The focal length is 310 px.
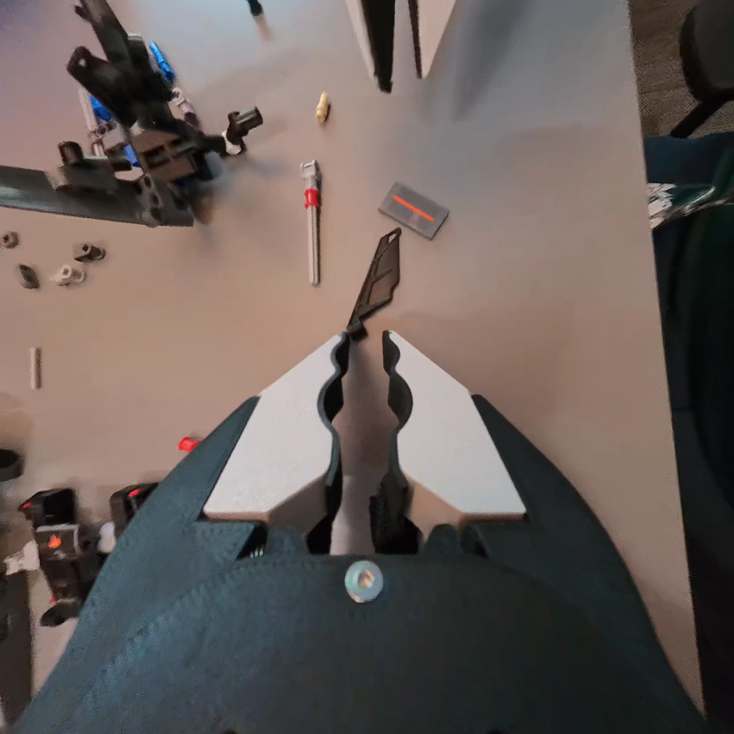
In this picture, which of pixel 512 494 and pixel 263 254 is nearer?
pixel 512 494

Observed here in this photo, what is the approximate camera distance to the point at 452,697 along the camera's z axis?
0.126 ft

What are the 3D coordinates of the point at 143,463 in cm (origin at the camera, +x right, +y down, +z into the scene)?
(-12.4, 5.4, 17.1)

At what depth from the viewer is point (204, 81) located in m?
0.178

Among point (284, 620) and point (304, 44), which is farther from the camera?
point (304, 44)

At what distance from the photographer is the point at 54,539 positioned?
0.149 metres

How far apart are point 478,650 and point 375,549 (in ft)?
0.390

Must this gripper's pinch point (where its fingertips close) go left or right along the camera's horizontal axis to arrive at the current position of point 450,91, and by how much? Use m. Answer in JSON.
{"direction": "right", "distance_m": 0.042}

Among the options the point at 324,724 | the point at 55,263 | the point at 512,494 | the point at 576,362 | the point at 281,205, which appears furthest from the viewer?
the point at 55,263

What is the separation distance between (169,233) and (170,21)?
130mm

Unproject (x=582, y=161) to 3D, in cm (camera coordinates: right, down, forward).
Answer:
(10.1, -9.6, 14.5)

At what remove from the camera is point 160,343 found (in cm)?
17.4

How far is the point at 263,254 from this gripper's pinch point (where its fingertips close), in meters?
0.075

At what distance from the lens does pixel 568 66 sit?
147mm

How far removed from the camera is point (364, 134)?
0.531ft

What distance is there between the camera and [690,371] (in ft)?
0.491

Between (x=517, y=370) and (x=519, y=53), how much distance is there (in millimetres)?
156

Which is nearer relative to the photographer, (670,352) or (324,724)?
(324,724)

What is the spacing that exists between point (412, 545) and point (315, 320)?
0.121m

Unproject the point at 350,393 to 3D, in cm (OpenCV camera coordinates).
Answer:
(-0.8, 1.3, 15.6)

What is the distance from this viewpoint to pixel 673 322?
5.93 inches

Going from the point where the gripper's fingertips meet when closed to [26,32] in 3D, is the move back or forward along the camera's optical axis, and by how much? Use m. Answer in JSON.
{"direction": "forward", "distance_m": 0.049}

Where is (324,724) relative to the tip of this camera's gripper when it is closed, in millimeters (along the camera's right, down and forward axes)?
(-5, 58, -115)

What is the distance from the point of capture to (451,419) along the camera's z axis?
86 millimetres

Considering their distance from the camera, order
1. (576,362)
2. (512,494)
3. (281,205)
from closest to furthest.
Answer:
(512,494), (576,362), (281,205)

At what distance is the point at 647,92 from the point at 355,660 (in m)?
1.328

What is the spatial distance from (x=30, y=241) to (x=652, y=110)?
1299 millimetres
